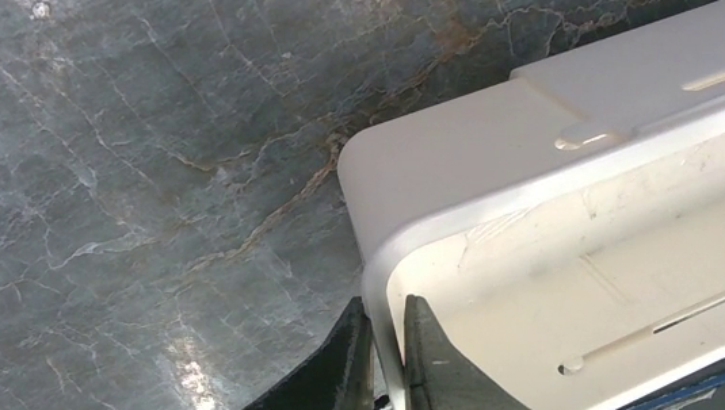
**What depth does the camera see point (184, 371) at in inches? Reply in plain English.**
Point (184, 371) sits about 7.9 in away.

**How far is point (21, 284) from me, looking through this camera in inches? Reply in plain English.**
Roughly 6.7 in from the viewpoint.

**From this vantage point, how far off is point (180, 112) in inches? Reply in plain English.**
Around 6.3 in.

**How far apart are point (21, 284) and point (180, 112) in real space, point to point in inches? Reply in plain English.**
Roughly 2.7 in.

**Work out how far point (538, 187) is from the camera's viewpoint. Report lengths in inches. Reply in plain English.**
Estimated at 4.7 in.

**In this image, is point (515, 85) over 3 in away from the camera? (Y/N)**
Y

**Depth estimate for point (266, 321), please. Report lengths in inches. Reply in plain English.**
About 7.9 in.

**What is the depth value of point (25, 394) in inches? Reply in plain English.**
Depth: 7.3 in.

